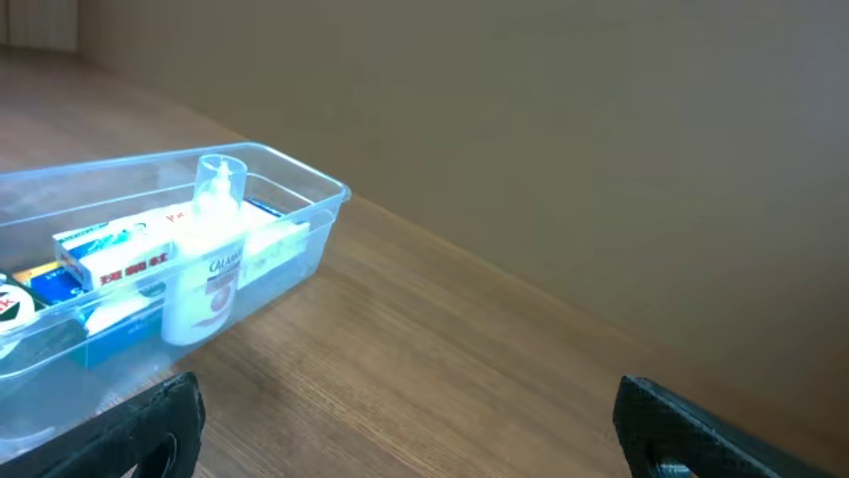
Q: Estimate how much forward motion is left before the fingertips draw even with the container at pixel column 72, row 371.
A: 10.2 cm.
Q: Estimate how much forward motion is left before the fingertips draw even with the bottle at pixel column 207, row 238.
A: 20.1 cm.
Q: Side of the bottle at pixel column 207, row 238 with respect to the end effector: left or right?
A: Left.
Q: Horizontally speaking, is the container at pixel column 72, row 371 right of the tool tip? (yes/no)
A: No.
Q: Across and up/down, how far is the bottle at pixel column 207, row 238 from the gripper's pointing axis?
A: Left: 15.1 cm, down: 5.4 cm.
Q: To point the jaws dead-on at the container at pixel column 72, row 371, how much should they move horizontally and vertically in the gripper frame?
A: Left: 18.4 cm, down: 8.6 cm.
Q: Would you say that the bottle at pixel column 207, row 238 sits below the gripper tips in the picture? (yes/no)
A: No.
